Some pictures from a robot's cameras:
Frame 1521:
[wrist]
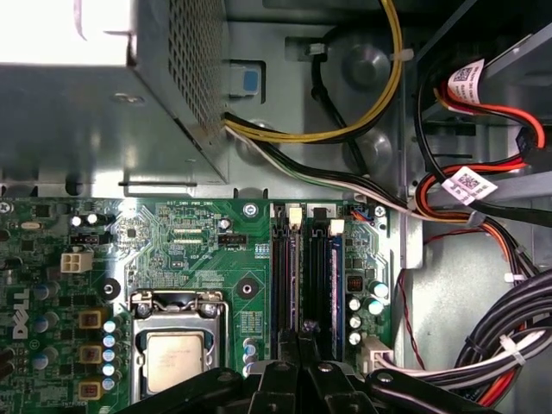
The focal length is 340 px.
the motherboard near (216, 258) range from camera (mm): 189
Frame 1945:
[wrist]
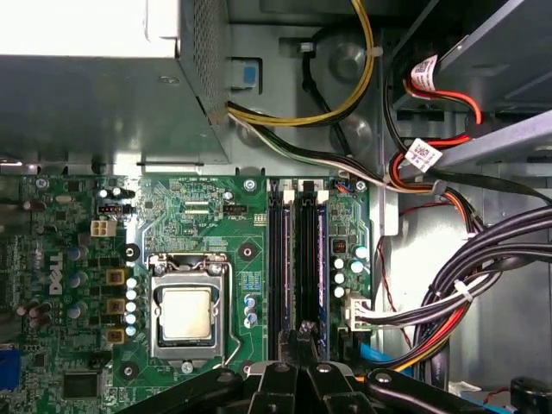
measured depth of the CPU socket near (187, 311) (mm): 213
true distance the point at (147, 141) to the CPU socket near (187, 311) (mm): 108
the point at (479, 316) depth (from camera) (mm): 246
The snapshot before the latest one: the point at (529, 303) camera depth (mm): 140
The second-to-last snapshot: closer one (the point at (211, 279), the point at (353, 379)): point at (353, 379)
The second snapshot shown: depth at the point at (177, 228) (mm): 220
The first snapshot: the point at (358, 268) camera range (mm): 192
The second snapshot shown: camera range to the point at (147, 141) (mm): 167
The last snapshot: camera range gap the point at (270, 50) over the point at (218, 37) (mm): 76
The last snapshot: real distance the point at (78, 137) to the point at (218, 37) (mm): 82
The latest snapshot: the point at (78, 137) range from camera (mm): 160
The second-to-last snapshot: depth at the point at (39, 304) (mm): 183
